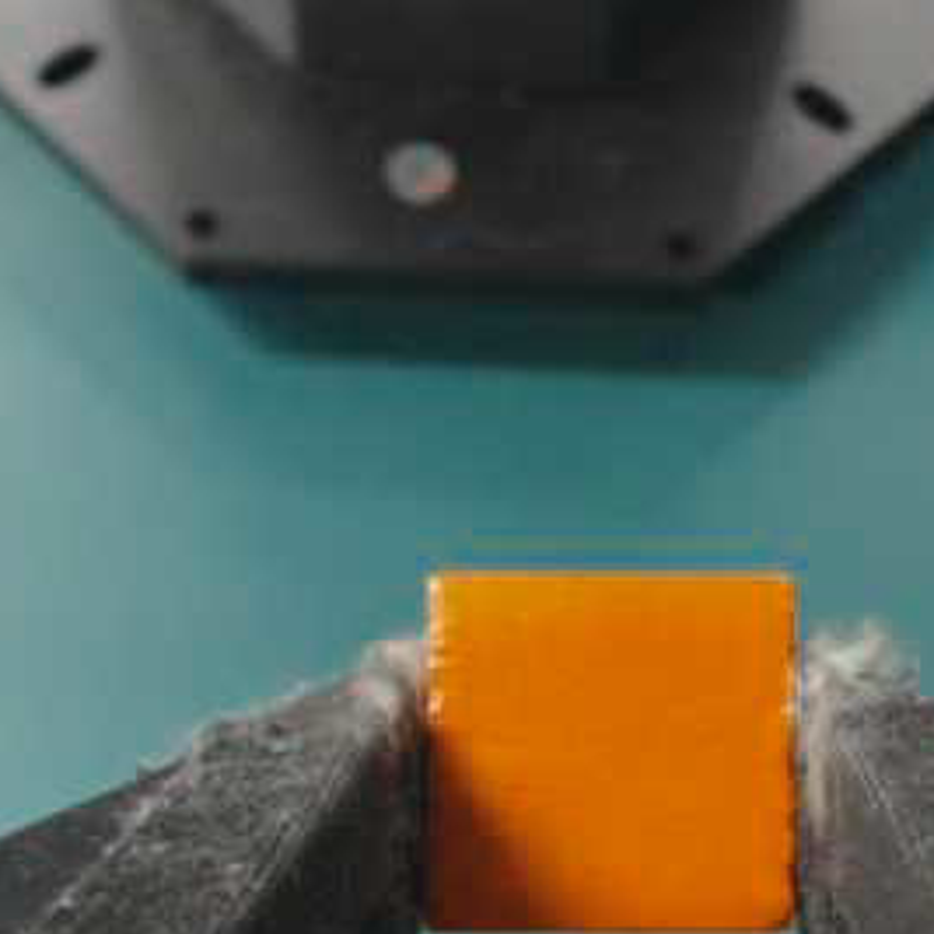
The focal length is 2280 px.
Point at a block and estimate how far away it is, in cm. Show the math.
Position in the image: (606, 746)
Endpoints: (608, 571), (608, 932)
Span in pixels = 932 - 571 = 361 px
Actual span ≈ 2.5 cm
Depth = focal length * actual span / span in pixels = 2280 * 2.5 / 361 = 15.8 cm
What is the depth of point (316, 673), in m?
0.33
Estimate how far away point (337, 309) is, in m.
0.36
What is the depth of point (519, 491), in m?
0.35
